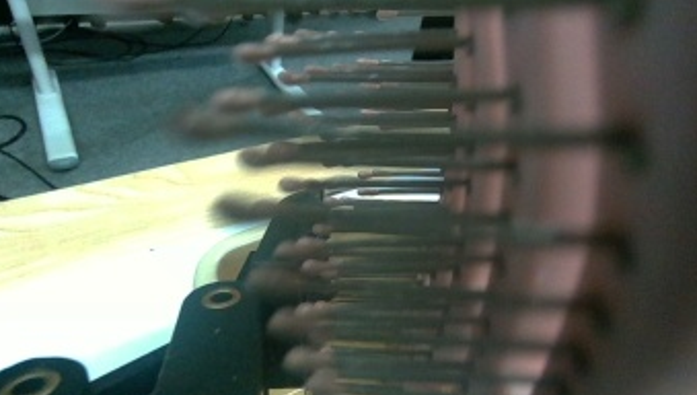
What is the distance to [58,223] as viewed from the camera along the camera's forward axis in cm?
28.4

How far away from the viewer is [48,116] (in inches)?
49.31

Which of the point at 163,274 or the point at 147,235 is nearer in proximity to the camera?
the point at 163,274

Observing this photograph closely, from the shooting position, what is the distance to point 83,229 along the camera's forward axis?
28.3 cm

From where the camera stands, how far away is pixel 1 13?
1.396 meters

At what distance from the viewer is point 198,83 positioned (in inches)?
61.25

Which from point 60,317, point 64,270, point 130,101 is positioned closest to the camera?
point 60,317

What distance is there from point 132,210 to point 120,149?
107.5 centimetres

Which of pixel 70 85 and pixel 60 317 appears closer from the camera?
pixel 60 317

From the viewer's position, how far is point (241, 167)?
344 mm

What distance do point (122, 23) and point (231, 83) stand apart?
0.585m

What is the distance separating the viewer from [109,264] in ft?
0.807

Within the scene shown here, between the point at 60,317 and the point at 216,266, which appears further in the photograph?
the point at 60,317

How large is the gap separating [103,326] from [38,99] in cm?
138.5

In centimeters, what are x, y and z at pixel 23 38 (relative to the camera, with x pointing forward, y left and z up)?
(122.6, 88.4, 43.3)

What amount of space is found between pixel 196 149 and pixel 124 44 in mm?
686

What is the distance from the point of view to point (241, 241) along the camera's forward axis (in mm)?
112

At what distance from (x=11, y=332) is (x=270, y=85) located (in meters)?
1.501

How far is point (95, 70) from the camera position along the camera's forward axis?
4.981 ft

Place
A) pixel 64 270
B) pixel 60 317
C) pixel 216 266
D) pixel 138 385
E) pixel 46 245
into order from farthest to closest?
pixel 46 245, pixel 64 270, pixel 60 317, pixel 216 266, pixel 138 385

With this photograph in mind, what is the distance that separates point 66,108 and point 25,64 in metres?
0.301

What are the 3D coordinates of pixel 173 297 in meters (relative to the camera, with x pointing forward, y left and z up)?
(0.236, 0.093, -0.053)

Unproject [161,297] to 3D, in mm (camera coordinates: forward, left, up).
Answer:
(234, 99, -53)
